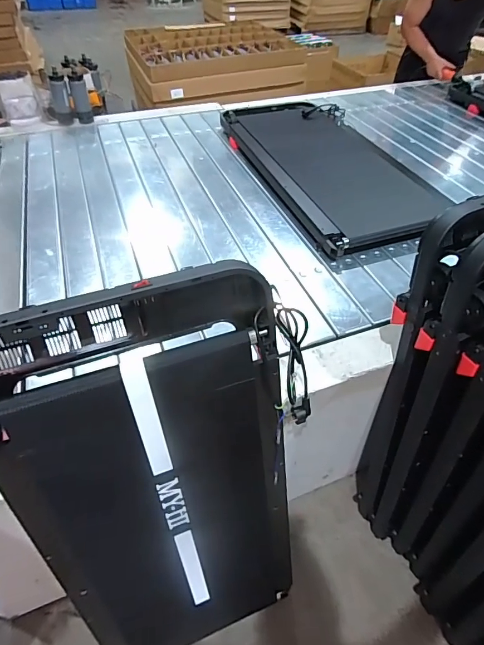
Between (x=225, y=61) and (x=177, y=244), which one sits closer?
(x=177, y=244)

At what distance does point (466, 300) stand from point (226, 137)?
131.6 centimetres

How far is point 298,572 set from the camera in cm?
119.7

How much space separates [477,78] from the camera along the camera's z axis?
1916 millimetres

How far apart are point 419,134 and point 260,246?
1110 millimetres

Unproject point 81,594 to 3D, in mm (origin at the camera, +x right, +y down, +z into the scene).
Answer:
(-315, 529, 818)

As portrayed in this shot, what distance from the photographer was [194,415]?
0.695 metres

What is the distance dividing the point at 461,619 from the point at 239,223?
47.24 inches

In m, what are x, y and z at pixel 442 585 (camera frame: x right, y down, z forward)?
(0.512, 0.668, 1.065)

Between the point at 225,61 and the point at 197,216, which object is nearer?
the point at 197,216

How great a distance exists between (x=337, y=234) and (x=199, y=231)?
0.424 metres

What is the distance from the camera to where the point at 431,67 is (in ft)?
6.808

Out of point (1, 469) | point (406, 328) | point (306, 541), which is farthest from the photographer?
point (306, 541)

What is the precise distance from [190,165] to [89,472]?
45.88 inches

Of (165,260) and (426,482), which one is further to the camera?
(165,260)

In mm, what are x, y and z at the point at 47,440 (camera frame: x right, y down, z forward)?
(-313, 187, 648)

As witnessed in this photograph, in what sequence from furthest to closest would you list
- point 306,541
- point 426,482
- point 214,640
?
point 306,541, point 214,640, point 426,482

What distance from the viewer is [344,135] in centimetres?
153.6

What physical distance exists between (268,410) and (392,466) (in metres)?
0.504

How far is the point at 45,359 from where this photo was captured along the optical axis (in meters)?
0.603

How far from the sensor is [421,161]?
61.24 inches

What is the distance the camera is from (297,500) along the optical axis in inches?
51.61

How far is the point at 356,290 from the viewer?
1039 millimetres
